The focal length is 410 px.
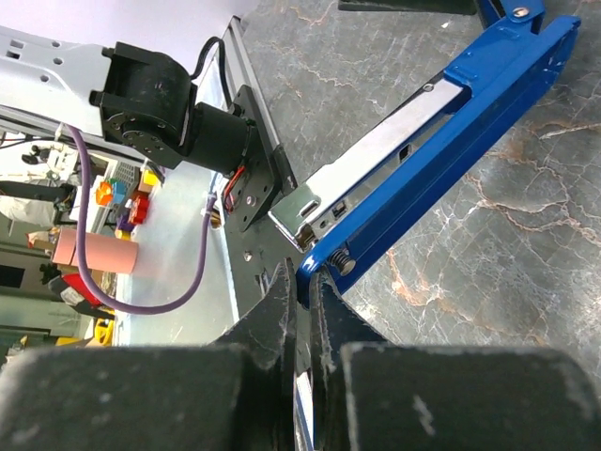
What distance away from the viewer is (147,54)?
1.162 ft

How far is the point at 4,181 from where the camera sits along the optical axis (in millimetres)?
1170

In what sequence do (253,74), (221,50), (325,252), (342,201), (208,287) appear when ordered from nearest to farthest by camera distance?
(325,252), (342,201), (208,287), (253,74), (221,50)

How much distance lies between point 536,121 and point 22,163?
1.379m

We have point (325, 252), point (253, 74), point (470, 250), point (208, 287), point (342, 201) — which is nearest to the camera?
point (325, 252)

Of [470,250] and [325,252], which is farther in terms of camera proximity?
[470,250]

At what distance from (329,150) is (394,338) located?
159mm

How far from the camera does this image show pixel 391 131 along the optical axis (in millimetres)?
160

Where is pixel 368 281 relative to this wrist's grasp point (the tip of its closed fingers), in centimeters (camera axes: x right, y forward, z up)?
(4.0, 10.0, -1.7)

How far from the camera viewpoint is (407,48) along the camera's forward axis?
0.270m

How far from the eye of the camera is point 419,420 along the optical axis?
0.030 meters

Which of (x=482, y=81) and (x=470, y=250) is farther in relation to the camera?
(x=470, y=250)

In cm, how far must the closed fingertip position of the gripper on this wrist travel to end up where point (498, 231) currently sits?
9.8

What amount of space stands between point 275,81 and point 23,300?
5.888 meters

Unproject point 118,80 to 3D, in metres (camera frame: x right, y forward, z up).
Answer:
(-0.153, 0.345, 0.123)

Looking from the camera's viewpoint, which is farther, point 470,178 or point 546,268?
point 470,178

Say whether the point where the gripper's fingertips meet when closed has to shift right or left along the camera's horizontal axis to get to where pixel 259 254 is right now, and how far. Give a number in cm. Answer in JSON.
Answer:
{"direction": "left", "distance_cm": 3.8}

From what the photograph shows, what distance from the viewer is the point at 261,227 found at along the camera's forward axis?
0.374 meters

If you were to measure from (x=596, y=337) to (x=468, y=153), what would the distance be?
0.267 ft

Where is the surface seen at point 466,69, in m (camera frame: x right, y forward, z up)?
(0.067, 0.163, 0.063)

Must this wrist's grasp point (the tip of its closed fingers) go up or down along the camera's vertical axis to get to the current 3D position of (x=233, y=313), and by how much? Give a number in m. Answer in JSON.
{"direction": "down", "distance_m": 0.065}

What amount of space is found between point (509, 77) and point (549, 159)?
0.159ft

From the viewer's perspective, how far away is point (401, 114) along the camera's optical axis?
0.536ft

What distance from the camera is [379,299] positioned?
23.7cm

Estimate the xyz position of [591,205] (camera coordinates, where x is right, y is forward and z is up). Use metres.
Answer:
(0.114, 0.155, 0.008)

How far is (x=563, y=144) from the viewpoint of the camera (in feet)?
0.556

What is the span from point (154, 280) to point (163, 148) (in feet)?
1.072
